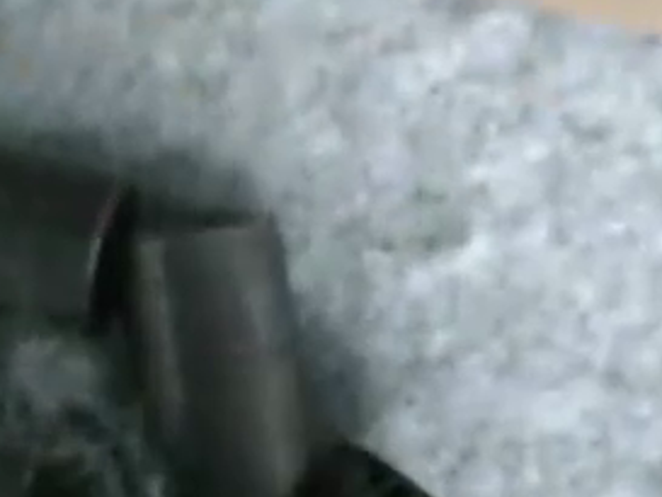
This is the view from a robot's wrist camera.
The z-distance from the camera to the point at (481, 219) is 120 millimetres.
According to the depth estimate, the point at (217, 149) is 121 millimetres from the camera.
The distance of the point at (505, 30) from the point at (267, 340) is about 42 millimetres.
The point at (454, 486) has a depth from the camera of 123 millimetres.
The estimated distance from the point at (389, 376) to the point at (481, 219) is 20 millimetres.
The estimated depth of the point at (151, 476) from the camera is 112 millimetres.
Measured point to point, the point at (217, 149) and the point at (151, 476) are 37 millimetres apart.
